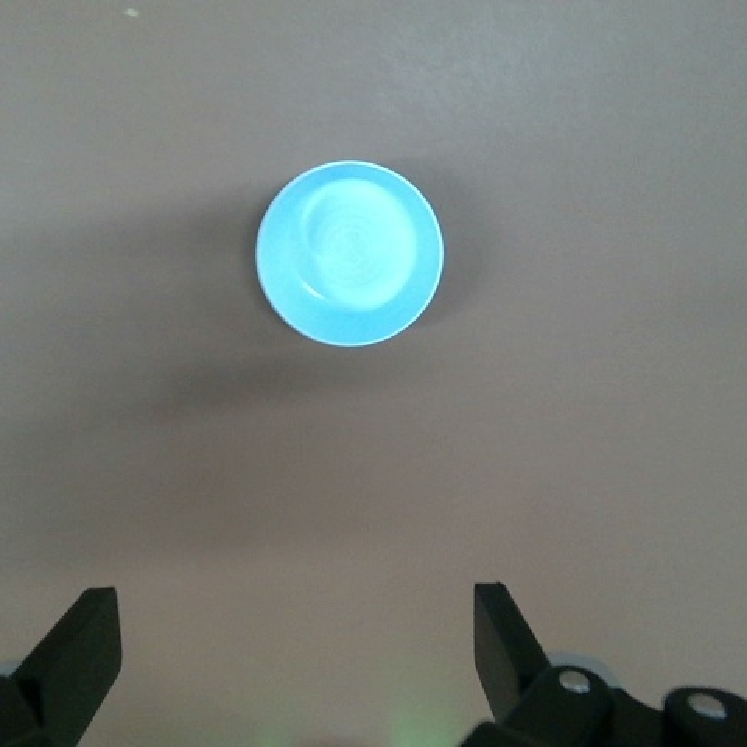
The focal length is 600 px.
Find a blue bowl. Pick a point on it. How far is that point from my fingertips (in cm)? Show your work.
Where the fingertips would meet: pixel (297, 595), depth: about 16.4 cm
Blue bowl: pixel (349, 240), depth: about 42.3 cm
Forward = object depth - fingertip depth = 42.3 - 16.4 = 25.9 cm
Right of the fingertips: about 1.9 cm
Down from the fingertips: about -15.5 cm
Distance = sqrt(forward^2 + right^2 + down^2) = sqrt(25.9^2 + 1.9^2 + (-15.5)^2) = 30.2 cm
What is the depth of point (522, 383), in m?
0.458
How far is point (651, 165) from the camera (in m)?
0.397
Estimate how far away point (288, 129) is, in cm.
40.0
